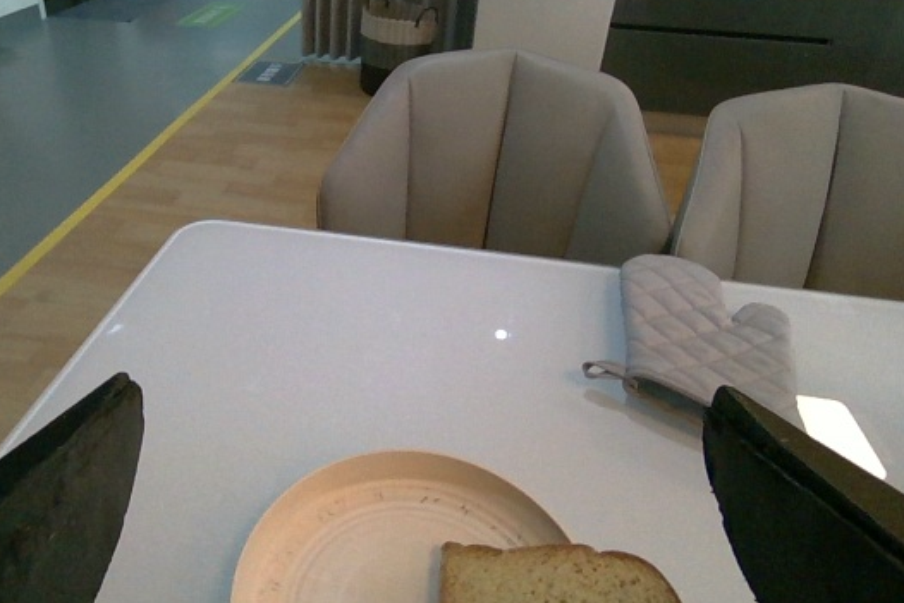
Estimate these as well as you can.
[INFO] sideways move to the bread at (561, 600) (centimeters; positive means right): +11
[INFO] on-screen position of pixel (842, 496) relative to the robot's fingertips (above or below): below
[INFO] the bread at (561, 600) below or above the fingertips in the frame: below
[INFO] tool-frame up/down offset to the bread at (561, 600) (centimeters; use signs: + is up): -30
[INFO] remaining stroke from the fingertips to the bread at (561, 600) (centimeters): 17
